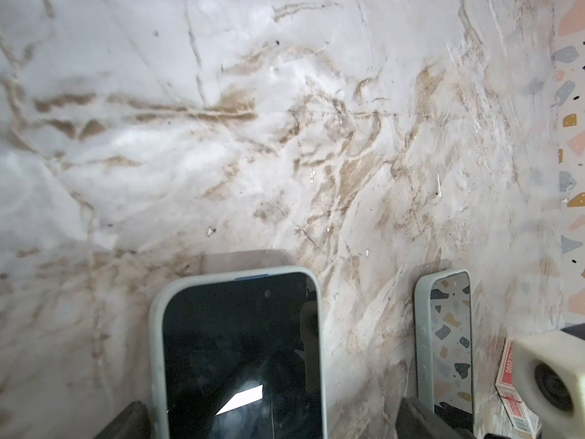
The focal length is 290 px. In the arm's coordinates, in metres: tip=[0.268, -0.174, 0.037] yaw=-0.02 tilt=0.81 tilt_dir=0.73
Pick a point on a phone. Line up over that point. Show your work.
Phone: at (238, 386)
Where the gripper would land: (239, 393)
Gap right in the picture: about 0.000 m
Gap up in the picture: about 0.002 m
Picture right, in the arm's axes = (cos(yaw), sin(yaw)) = (cos(-0.02), sin(-0.02)) = (1.000, -0.020)
Picture up, in the arm's axes = (-sin(yaw), cos(yaw)) = (0.020, 1.000)
Move = gap right * picture right + gap up * picture up = 0.000 * (1.000, -0.020) + 0.002 * (0.020, 1.000) = (0.000, 0.002) m
Target = tip + move = (0.268, -0.174) + (0.000, 0.002) = (0.268, -0.172) m
Length of the move = sqrt(0.000^2 + 0.002^2) = 0.002 m
Lined up to begin with (within 0.02 m)? 0.002 < 0.02, so yes
